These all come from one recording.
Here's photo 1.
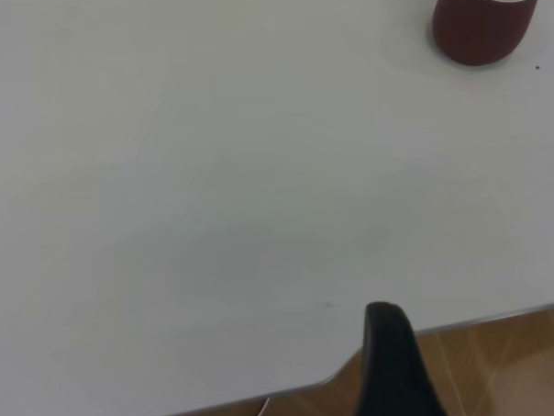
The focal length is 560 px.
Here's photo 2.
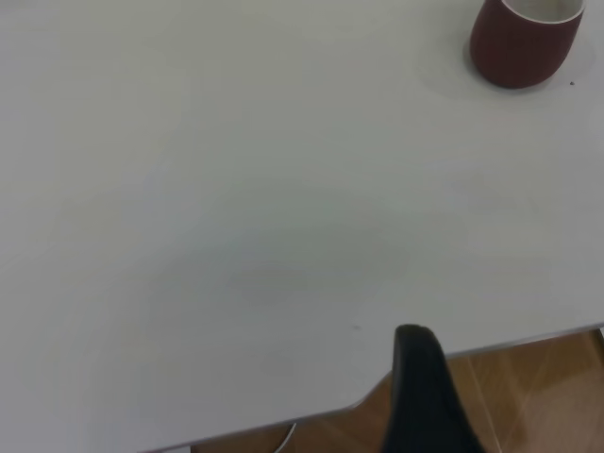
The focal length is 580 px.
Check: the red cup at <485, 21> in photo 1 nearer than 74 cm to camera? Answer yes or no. Yes.
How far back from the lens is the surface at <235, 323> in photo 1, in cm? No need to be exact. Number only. 48
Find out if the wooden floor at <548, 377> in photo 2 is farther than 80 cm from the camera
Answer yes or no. Yes.
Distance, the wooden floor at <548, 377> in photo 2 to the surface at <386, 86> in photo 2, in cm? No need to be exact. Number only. 100
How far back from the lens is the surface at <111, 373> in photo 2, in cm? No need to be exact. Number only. 47
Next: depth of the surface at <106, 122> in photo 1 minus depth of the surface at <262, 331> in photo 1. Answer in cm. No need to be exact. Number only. 9
